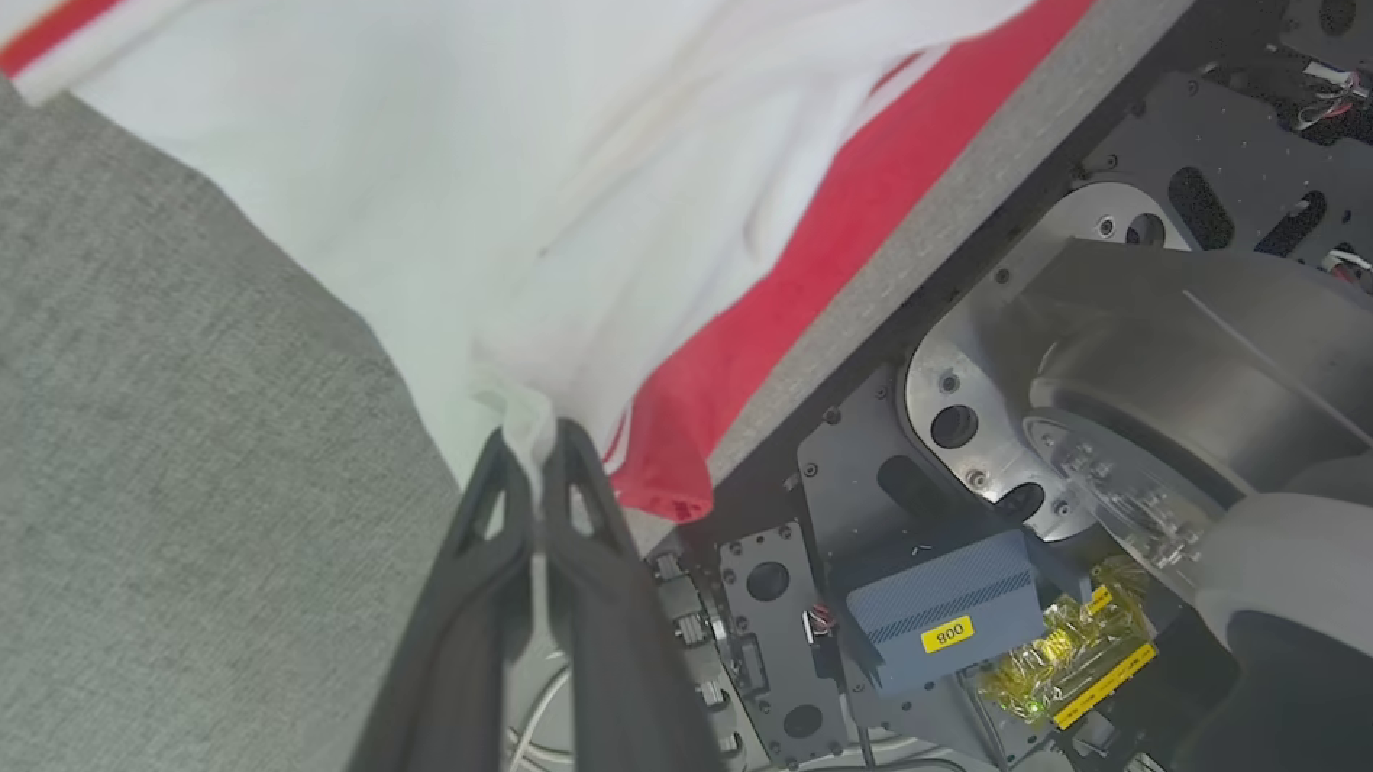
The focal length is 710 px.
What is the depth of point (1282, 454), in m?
0.271
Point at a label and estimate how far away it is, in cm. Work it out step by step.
Position in the image: (1136, 661)
Endpoints: (1058, 724), (1153, 648)
Apparent size = √((1153 - 1058)² + (724 - 648)²) = 122 px
Actual size ≈ 8.1 cm
Distance = focal length × actual size / apparent size = 710 × 8.1 / 122 = 47.1 cm
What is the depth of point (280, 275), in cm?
13.4
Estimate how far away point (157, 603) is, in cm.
15.2
